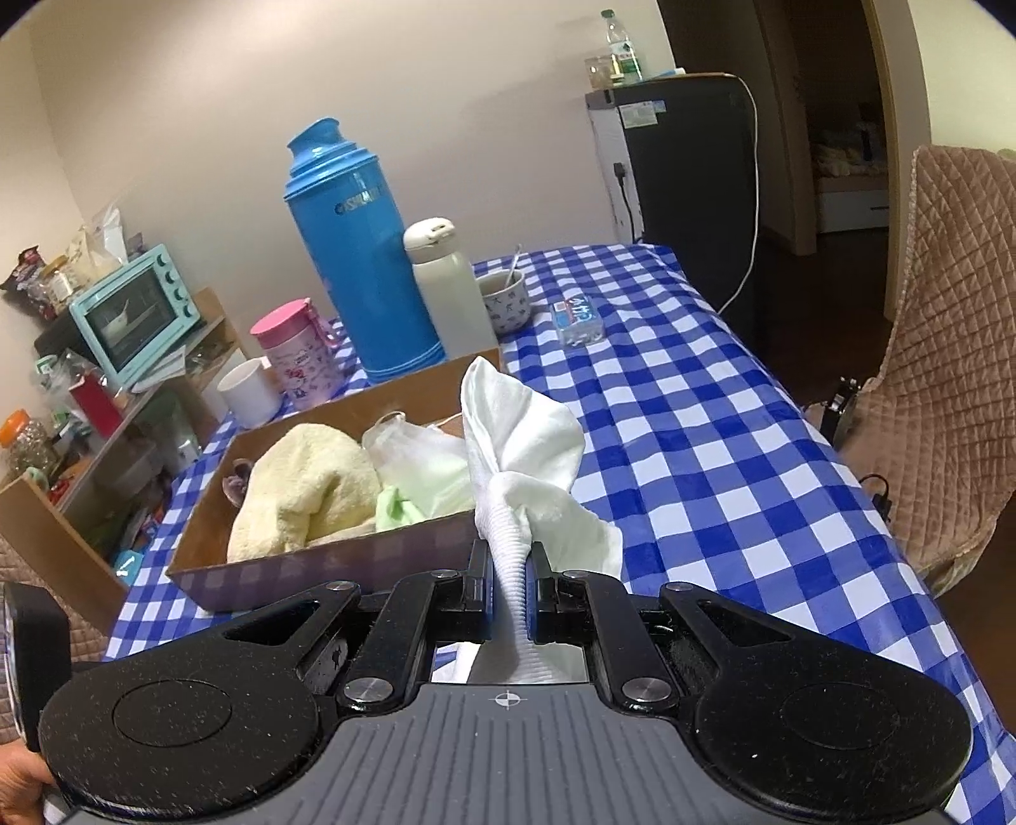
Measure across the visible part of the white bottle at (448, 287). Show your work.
Real size ≈ 6.5 cm
Edges: (422, 297), (475, 278)
Size in pixels = sqrt((475 - 422)^2 + (297 - 278)^2) = 56 px
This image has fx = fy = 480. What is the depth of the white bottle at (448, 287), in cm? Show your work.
Depth = focal length * real size / size in pixels = 480 * 6.5 / 56 = 55.7 cm
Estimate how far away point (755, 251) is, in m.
0.873
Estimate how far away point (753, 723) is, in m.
0.046
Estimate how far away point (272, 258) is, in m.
1.197
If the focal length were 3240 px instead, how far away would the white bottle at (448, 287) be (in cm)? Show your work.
Depth = focal length * real size / size in pixels = 3240 * 6.5 / 56 = 376.1 cm
